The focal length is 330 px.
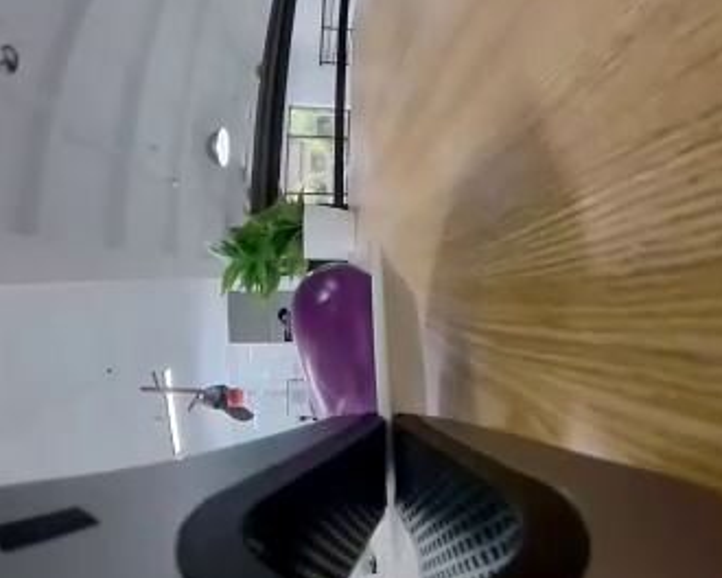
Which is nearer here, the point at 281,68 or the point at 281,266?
the point at 281,266

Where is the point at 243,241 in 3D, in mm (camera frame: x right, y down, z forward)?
(-198, -77, 540)

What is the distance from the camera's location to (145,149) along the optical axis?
3.85 meters

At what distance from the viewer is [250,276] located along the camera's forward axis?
1.758 ft

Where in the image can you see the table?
[670, 134]

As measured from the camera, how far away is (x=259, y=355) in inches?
203.34

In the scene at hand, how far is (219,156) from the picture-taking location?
3866 millimetres

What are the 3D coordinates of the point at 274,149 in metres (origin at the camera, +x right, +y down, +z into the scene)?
(-0.231, -0.359, 0.807)

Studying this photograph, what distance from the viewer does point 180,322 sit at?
5143 mm

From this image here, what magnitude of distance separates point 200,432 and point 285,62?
19.196ft

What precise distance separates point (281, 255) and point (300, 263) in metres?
0.05

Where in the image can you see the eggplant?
(329, 336)

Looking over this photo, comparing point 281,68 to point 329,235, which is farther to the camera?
point 281,68

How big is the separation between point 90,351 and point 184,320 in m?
1.97

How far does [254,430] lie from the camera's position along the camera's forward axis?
17.138 feet

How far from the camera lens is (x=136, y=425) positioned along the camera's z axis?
13.401ft

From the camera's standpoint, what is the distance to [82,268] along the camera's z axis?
147.0cm

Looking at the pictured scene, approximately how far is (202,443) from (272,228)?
592.3 cm
